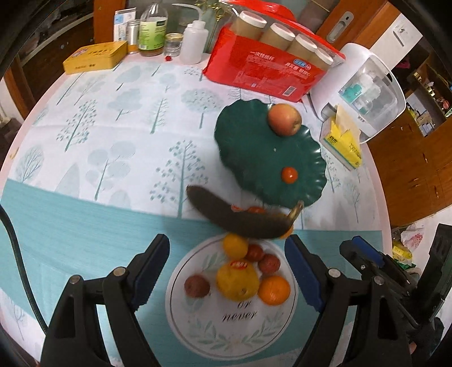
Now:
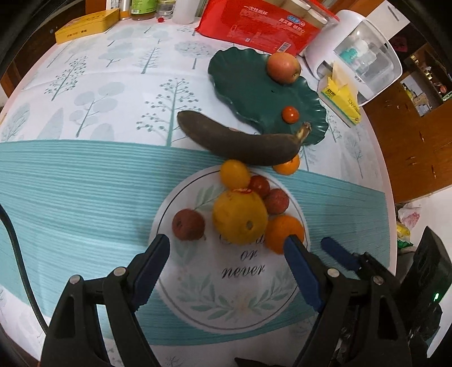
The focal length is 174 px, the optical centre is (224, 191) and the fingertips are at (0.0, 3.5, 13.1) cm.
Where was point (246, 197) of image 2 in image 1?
[241, 272]
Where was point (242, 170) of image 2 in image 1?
[241, 243]
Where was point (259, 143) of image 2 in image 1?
[256, 223]
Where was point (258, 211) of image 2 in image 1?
[251, 281]
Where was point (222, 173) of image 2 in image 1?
[224, 245]
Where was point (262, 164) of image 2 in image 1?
[258, 237]
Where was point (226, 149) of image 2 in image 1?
[228, 225]
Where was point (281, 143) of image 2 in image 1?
[275, 223]
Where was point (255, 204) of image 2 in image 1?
[249, 277]
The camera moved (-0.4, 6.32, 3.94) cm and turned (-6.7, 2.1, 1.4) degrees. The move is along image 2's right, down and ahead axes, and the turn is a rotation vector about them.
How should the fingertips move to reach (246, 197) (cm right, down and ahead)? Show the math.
In image 1: (241, 272)
Lens distortion: too large to triangulate
Estimated depth ≈ 15.0 cm
Right of the camera = (x − centre x) × depth / focal length = (246 − 224) × 15.0 / 174 = 1.9 cm
Down from the camera = (y − centre y) × depth / focal length = (197 − 191) × 15.0 / 174 = 0.5 cm
From the fingertips = (right, down, depth) − fingertips = (1.9, 0.5, 15.0) − (0.0, 3.5, 13.1) = (1.9, -3.0, 1.9) cm
If I closed now, would that point be between the fingertips? no
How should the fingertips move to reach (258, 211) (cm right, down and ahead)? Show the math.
In image 1: (251, 281)
Lens distortion: too large to triangulate
Estimated depth ≈ 15.3 cm
Right of the camera = (x − centre x) × depth / focal length = (258 − 224) × 15.3 / 174 = 3.0 cm
Down from the camera = (y − centre y) × depth / focal length = (211 − 191) × 15.3 / 174 = 1.8 cm
From the fingertips = (right, down, depth) − fingertips = (3.0, 1.8, 15.3) − (0.0, 3.5, 13.1) = (3.0, -1.7, 2.2) cm
If I closed now, would that point be between the fingertips? no
